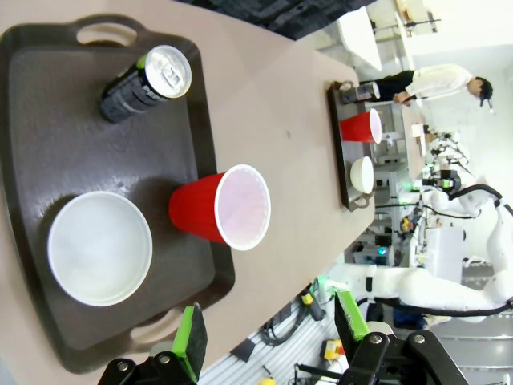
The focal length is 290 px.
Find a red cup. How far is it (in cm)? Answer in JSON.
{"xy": [362, 127], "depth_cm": 78.6}
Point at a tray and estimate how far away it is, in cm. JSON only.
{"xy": [61, 151], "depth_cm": 26.1}
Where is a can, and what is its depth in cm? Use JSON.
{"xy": [159, 78], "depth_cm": 24.6}
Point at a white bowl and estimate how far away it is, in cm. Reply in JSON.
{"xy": [100, 248], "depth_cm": 29.2}
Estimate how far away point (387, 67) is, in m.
3.853
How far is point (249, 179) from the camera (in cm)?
35.4
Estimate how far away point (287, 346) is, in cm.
85.6
